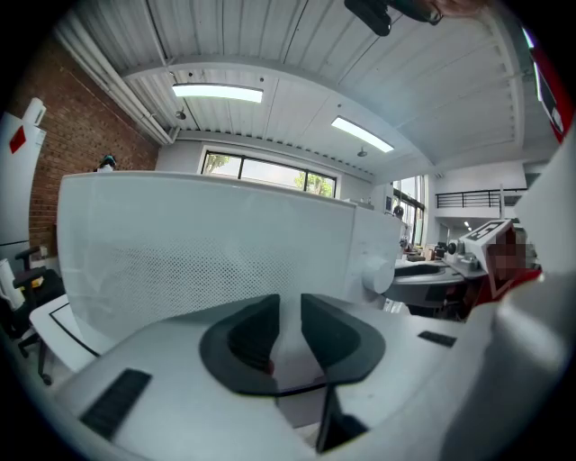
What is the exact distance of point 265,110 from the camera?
1779 millimetres

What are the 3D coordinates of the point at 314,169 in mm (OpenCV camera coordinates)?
(665, -1592, 3335)

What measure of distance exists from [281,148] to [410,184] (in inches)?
231.55

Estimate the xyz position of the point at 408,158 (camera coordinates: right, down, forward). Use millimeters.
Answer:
(2674, -1634, 2246)

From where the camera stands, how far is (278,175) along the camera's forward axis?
10.573 feet

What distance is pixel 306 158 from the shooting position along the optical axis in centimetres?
299.0

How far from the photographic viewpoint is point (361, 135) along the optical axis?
5.334 ft

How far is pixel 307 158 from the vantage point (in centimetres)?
299.5

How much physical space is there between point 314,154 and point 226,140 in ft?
6.74

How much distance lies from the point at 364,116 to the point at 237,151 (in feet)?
8.60

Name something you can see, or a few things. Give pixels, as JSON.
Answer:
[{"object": "round knob", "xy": [379, 274]}, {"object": "perforated door", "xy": [208, 252]}]

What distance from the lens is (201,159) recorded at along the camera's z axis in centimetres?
249.3

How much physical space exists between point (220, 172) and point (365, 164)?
366.0 cm

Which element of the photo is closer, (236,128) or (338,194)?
(236,128)

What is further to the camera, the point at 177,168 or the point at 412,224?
the point at 412,224

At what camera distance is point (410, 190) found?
4681mm

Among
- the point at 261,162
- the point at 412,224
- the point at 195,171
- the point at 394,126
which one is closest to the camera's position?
the point at 394,126

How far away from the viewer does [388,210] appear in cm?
403.6
